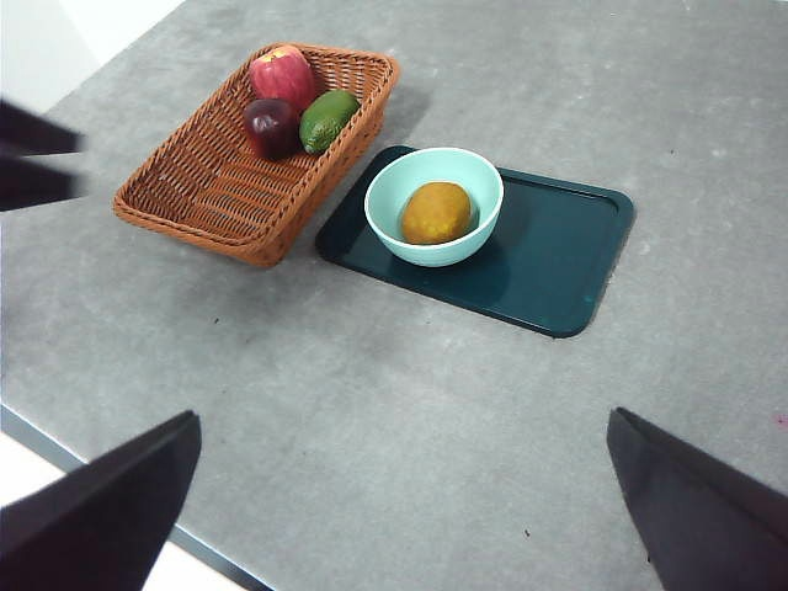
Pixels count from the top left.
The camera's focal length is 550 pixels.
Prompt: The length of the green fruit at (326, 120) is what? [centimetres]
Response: 7.5

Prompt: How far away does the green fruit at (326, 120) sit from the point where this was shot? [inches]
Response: 22.1

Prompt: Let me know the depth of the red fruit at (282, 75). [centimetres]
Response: 59.6

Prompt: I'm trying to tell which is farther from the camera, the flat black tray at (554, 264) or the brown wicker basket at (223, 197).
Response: brown wicker basket

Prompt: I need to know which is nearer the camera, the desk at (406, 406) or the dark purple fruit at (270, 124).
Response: desk

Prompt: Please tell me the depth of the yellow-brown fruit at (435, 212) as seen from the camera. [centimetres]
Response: 47.1

